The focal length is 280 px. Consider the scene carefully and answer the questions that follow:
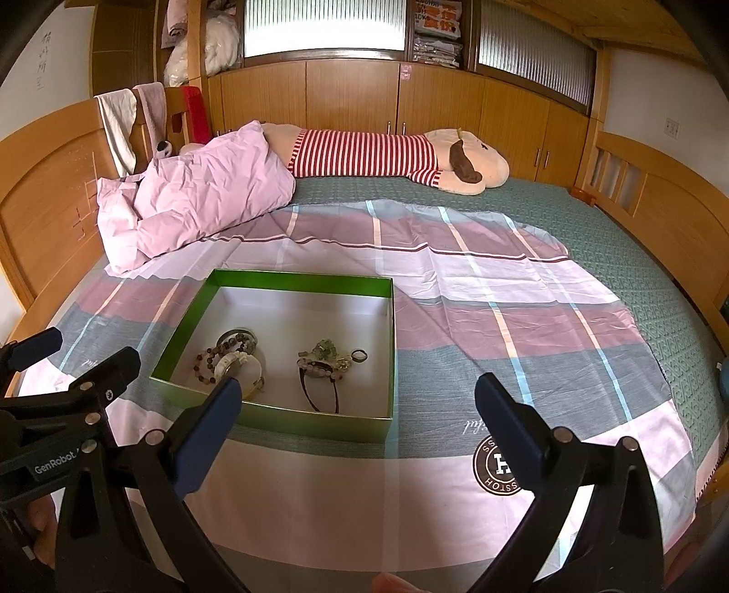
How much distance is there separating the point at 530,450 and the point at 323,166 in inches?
39.70

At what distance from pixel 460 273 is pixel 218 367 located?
0.45 metres

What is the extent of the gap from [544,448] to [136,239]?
714 mm

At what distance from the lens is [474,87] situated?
0.90 m

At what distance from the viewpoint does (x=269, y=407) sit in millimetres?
239

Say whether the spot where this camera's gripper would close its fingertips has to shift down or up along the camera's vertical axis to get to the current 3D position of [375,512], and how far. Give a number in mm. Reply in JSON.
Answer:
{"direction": "down", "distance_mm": 181}

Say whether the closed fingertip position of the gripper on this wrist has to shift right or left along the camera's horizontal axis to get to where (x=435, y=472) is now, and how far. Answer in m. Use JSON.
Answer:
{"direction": "right", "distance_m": 0.081}

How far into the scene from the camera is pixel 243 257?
547mm

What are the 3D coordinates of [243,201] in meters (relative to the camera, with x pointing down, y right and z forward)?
(-0.231, -0.285, 0.616)

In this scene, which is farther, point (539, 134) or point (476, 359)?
point (539, 134)

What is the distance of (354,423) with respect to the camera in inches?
9.72

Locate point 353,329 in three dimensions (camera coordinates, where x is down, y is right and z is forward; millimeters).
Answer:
(48, -10, 408)

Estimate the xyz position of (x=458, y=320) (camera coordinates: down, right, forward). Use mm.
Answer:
(38, 155, 427)

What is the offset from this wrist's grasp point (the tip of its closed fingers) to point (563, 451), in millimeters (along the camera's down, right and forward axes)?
(7, 56, -75)

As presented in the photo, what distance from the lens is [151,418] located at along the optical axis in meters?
0.27

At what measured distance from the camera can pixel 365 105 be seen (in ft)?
3.20

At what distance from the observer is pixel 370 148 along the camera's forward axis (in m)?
0.91

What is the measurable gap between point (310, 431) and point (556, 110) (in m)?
1.61

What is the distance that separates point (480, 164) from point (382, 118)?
465mm

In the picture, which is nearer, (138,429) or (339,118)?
(138,429)

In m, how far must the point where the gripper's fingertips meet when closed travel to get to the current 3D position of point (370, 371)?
0.23

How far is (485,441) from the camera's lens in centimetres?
27.8

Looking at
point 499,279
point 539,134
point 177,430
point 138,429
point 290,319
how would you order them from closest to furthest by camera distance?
point 177,430, point 138,429, point 290,319, point 499,279, point 539,134

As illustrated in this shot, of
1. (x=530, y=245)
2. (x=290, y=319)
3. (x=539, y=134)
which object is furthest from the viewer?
(x=539, y=134)

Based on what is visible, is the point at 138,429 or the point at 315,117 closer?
the point at 138,429

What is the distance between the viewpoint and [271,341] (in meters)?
0.39

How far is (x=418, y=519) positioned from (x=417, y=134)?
126.9 centimetres
